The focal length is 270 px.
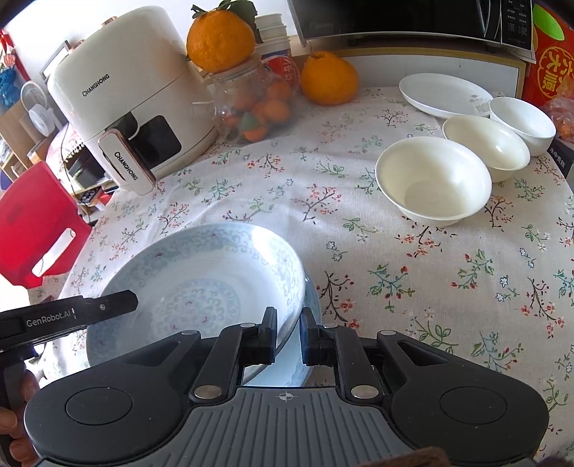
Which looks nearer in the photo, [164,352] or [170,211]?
[164,352]

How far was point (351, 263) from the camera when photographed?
24.1 cm

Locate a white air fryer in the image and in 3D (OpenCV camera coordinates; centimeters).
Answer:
(122, 96), at (-24.3, -22.5, 29.3)

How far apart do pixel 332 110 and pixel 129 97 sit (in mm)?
329

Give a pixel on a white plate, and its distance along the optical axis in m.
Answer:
(445, 95), 0.376 m

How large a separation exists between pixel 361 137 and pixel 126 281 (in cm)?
33.8

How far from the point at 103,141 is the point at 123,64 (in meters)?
0.120

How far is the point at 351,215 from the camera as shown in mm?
273

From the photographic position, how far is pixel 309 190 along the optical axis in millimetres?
307

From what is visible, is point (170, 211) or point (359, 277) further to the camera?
point (170, 211)

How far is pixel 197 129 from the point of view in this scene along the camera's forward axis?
0.396 meters

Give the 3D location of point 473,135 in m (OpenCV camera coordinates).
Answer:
(0.247, -0.151, 0.268)

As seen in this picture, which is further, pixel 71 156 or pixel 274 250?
pixel 71 156

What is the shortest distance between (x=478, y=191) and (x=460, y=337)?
0.137 meters

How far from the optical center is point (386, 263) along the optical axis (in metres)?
0.230

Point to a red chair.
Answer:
(32, 218)

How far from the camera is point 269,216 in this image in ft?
0.986

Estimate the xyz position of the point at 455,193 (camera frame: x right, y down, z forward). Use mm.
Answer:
(184, -61, 247)

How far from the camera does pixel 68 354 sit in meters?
0.269

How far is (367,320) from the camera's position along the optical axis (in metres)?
0.206

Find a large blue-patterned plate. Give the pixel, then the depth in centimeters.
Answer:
(201, 283), 20.1 centimeters
